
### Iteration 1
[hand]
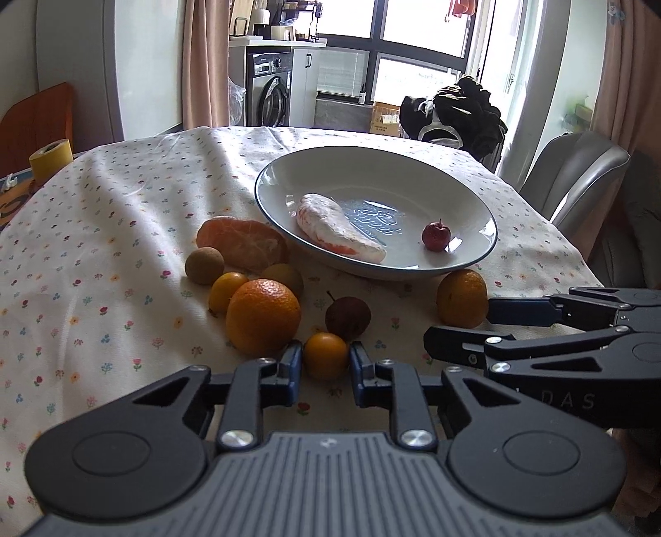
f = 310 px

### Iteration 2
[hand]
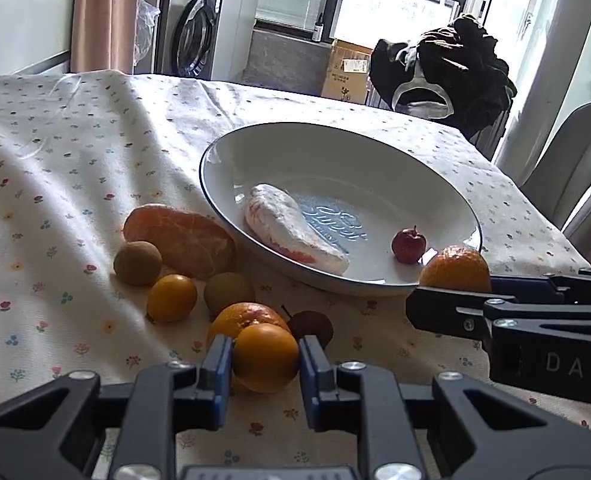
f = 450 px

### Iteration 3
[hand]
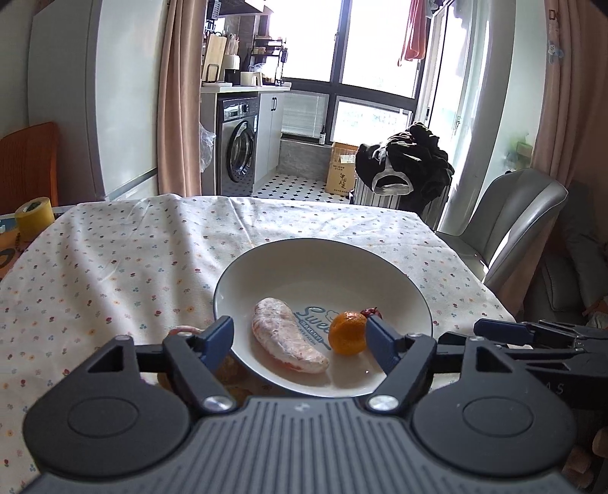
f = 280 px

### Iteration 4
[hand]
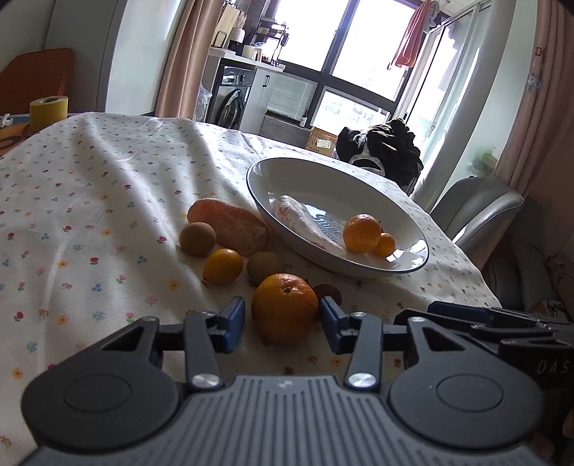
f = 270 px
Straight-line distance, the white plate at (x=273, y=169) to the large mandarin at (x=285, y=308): 8.0 inches.
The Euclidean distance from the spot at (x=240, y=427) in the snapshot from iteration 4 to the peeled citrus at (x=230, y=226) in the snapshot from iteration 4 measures 7.1 inches.
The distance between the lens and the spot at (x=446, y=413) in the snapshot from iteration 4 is 1.7 inches.
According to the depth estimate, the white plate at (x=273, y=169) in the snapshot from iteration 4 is 11.8 inches from the camera.
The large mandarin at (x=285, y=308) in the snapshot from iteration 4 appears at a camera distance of 5.3 inches.
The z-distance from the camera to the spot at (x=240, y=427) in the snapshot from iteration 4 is 1.7 inches.
